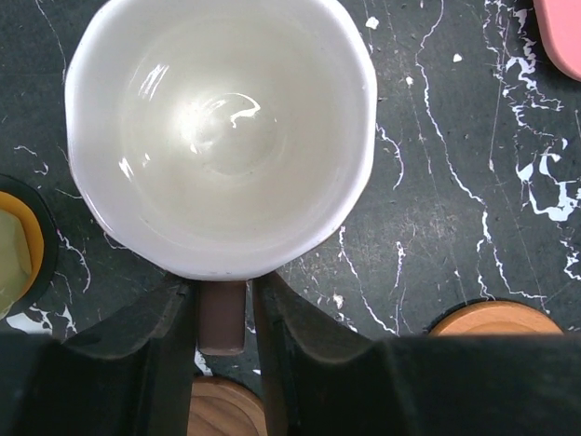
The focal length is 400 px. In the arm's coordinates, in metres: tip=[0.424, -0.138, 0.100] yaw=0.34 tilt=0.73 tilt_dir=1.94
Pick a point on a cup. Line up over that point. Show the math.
Cup: at (222, 93)
Going straight down, the gripper lands at: (224, 264)
Gap right in the image ≈ 0.000 m
Gap up in the image ≈ 0.059 m
Image right, in the arm's axes = (cos(yaw), sin(yaw)) = (cos(0.34), sin(0.34)) = (0.943, 0.333)
Image up, in the arm's axes = (-sin(yaw), cos(yaw)) = (-0.333, 0.943)
Move = gap right × image right + gap up × image up = 0.000 × (0.943, 0.333) + 0.059 × (-0.333, 0.943) = (-0.020, 0.056) m
New position = tip + move = (0.424, -0.138) + (-0.020, 0.056) = (0.404, -0.082) m
Distance to move = √((-0.020)² + 0.056²) = 0.059 m
Lined up already (within 0.02 m)? 0.059 ≥ 0.02, so no
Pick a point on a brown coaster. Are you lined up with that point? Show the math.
Brown coaster: at (494, 317)
Going straight down, the gripper lands at: (224, 264)
Gap right in the image ≈ 0.151 m
Gap up in the image ≈ -0.050 m
Image right, in the arm's axes = (cos(yaw), sin(yaw)) = (cos(0.34), sin(0.34)) = (0.943, 0.333)
Image up, in the arm's axes = (-sin(yaw), cos(yaw)) = (-0.333, 0.943)
Move = gap right × image right + gap up × image up = 0.151 × (0.943, 0.333) + (-0.050) × (-0.333, 0.943) = (0.159, 0.003) m
New position = tip + move = (0.424, -0.138) + (0.159, 0.003) = (0.583, -0.135) m
Distance to move = √(0.159² + 0.003²) = 0.159 m
Lined up (within 0.02 m)? 0.159 ≥ 0.02, so no
